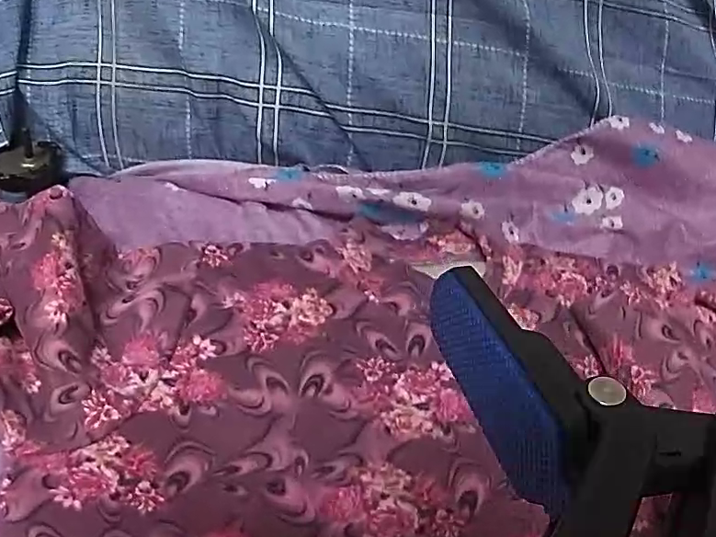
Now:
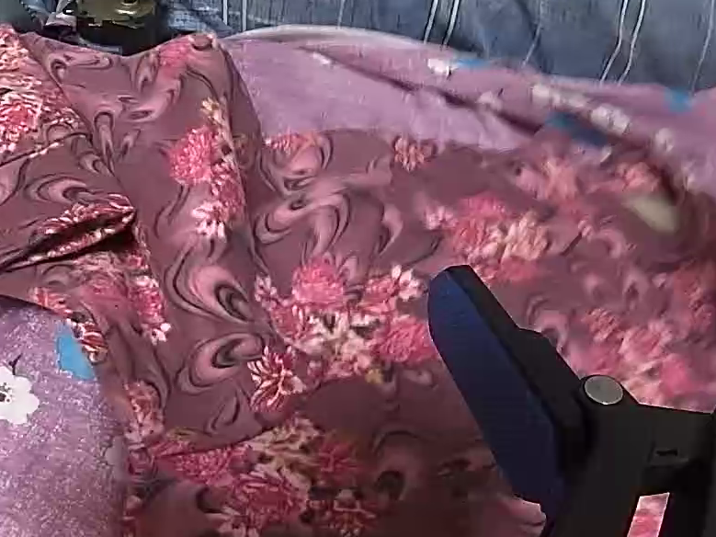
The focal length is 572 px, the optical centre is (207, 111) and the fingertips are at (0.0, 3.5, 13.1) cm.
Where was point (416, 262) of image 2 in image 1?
[211, 333]
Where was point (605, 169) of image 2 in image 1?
[420, 241]
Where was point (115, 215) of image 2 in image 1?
[1, 312]
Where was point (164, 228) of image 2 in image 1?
[29, 318]
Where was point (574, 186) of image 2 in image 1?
[370, 261]
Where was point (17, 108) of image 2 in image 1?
out of view
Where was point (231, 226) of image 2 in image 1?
[71, 315]
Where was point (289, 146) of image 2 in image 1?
[134, 258]
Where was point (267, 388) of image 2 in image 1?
[93, 416]
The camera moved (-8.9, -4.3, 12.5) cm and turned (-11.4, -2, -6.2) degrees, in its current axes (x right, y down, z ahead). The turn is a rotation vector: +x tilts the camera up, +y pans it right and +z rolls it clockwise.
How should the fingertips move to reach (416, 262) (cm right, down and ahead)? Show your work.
Match in image 1: (211, 333)
Lens distortion: too large to triangulate
Depth by eye ≈ 23.9 cm
Right of the camera ≈ 9.4 cm
Down from the camera ≈ 6.8 cm
Offset = (right, down, depth) - fingertips = (9.4, 6.8, 23.9) - (0.0, 3.5, 13.1) = (9.4, 3.3, 10.8) cm
Would the fingertips close on that exact spot? no
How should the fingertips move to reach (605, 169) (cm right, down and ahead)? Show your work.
Match in image 1: (420, 241)
Lens distortion: too large to triangulate
Depth by eye ≈ 26.1 cm
Right of the camera ≈ 22.2 cm
Down from the camera ≈ 3.3 cm
Offset = (right, down, depth) - fingertips = (22.2, 3.3, 26.1) - (0.0, 3.5, 13.1) = (22.2, -0.2, 13.0) cm
Would the fingertips close on that exact spot? no
